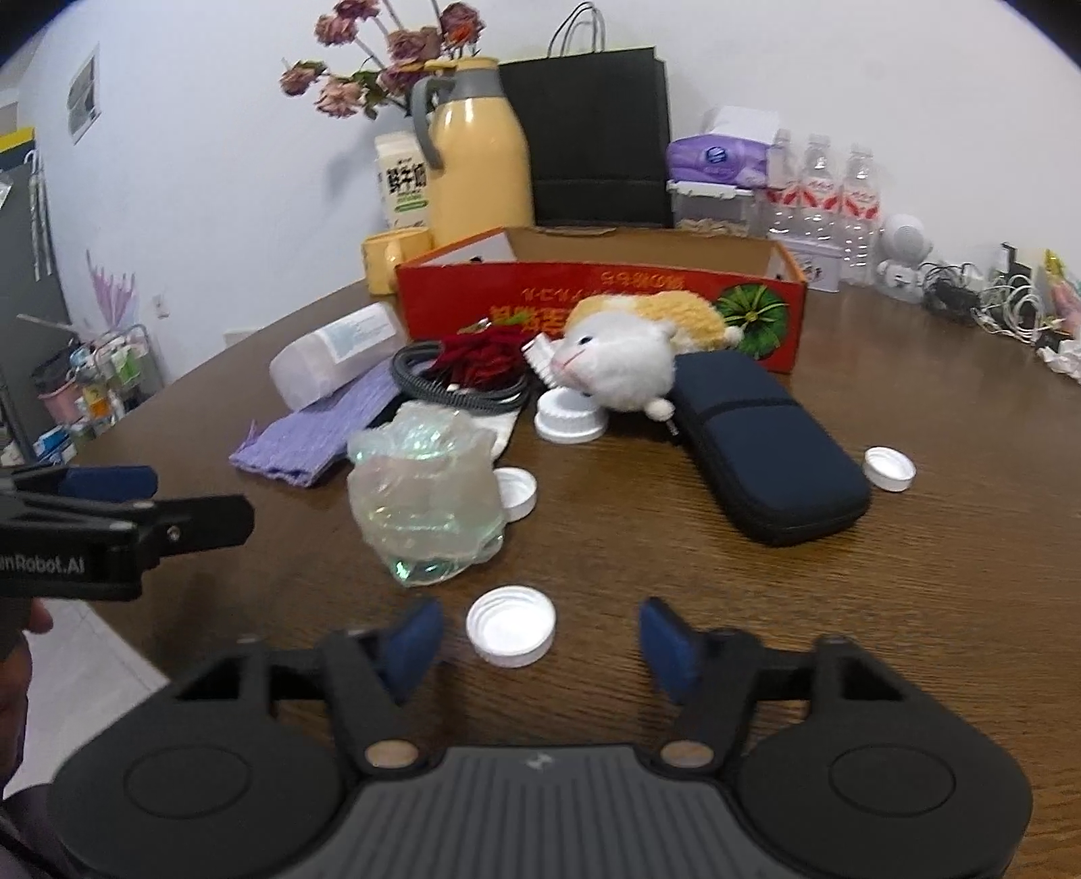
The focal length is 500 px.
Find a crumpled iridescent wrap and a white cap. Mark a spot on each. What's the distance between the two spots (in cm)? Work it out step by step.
Crumpled iridescent wrap: at (426, 501), depth ≈ 17.0 cm
White cap: at (512, 634), depth ≈ 16.1 cm
Offset across the image ≈ 5.3 cm
Depth offset = 17.0 - 16.1 = 0.9 cm
Straight-line distance = √(offset across the image² + depth offset²) = √(5.3² + 0.9²) = 5.4 cm
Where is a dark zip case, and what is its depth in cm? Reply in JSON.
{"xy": [764, 447], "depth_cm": 20.7}
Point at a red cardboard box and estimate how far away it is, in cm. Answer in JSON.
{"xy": [540, 282], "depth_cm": 35.0}
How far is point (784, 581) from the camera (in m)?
0.179
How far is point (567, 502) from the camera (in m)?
0.228
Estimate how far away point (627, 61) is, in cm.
47.3
